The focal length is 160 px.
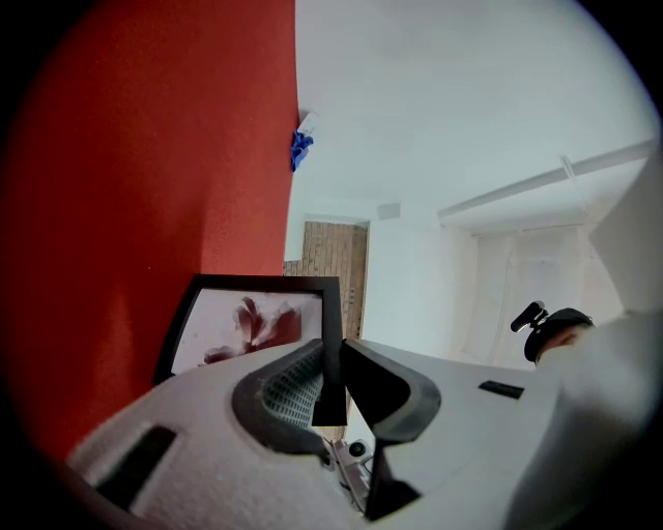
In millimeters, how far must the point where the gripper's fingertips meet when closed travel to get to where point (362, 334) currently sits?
1706

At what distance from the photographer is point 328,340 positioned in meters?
0.109

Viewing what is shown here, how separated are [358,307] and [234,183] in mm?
1754

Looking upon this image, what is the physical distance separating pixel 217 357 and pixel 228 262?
0.151 m

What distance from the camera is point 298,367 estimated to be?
3.13 inches

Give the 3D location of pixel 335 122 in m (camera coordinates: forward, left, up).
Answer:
(0.536, -0.014, 0.608)

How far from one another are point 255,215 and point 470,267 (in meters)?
2.588

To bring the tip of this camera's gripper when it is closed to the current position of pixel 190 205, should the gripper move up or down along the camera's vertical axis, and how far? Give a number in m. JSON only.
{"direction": "up", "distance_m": 0.112}

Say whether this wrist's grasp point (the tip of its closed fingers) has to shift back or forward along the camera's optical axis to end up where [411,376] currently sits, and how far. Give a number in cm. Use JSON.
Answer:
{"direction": "back", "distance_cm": 5.3}

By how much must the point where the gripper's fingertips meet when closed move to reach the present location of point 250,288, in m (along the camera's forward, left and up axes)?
(0.018, 0.080, 0.032)

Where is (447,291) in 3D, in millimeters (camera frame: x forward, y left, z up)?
(1730, -1477, -352)

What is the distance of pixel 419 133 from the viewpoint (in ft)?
1.716

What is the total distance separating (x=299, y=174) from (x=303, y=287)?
34.13 inches

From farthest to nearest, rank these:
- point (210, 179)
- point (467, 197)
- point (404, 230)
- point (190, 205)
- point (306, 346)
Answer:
point (404, 230), point (467, 197), point (210, 179), point (190, 205), point (306, 346)

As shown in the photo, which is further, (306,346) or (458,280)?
(458,280)

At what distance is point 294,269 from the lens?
1.649 m

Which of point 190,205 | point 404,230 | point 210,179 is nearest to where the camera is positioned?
point 190,205

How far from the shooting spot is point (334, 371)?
0.098m

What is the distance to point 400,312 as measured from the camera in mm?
1661

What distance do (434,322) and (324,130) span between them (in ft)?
7.290

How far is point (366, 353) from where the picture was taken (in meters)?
0.084

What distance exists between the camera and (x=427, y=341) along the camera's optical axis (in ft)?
5.652

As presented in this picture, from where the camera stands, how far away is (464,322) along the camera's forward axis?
1795mm

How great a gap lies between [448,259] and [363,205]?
4.245 ft

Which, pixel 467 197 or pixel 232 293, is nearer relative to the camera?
pixel 232 293

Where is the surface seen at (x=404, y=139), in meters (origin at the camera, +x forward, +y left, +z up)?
(0.582, -0.342, 0.589)

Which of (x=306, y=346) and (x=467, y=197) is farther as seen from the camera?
(x=467, y=197)
